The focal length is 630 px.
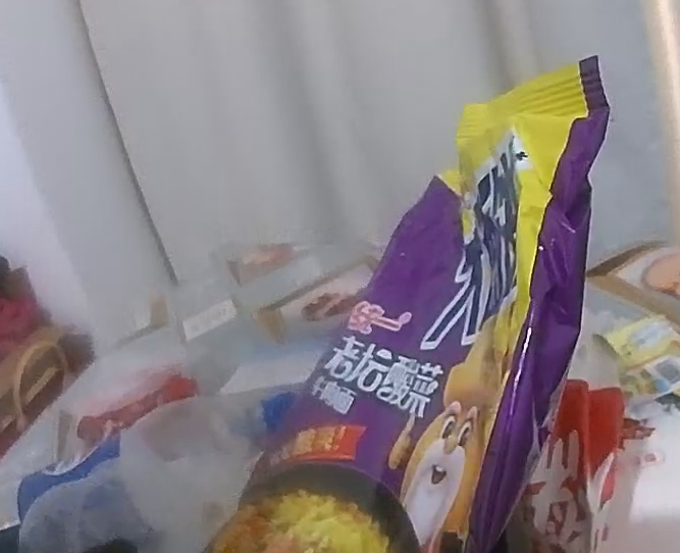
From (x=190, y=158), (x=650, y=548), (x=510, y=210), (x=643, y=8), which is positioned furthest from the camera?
(x=190, y=158)

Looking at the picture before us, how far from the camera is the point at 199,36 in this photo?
116.2cm

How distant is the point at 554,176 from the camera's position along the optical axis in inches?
4.72

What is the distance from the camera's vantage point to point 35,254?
1.33m

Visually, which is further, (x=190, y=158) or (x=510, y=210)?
(x=190, y=158)

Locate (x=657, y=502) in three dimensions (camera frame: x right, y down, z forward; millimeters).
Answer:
(138, 97, 235)

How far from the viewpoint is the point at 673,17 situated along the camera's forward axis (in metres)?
0.83

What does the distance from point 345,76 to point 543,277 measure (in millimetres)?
1071

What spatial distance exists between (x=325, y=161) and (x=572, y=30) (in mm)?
519

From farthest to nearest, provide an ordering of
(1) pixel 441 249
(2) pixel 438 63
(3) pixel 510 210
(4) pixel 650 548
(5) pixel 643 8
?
1. (2) pixel 438 63
2. (5) pixel 643 8
3. (4) pixel 650 548
4. (1) pixel 441 249
5. (3) pixel 510 210

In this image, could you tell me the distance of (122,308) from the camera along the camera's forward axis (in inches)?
55.55

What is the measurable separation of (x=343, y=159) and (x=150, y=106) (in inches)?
17.30

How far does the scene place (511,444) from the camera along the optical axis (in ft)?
0.34

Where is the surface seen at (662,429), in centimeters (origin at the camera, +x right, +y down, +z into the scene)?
(15.8, 7.2, 27.1)

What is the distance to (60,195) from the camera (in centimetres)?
128.1

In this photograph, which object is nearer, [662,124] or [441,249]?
[441,249]

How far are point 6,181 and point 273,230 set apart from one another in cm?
63.8

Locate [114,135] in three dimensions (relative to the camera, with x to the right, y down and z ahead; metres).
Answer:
(-0.529, -0.339, 1.362)

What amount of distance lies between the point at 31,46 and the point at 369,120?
0.76 meters

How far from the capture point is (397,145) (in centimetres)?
115.5

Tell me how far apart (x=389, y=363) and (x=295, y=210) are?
3.722 ft

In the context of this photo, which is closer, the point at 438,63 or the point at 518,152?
the point at 518,152

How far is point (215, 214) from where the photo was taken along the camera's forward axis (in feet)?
4.37
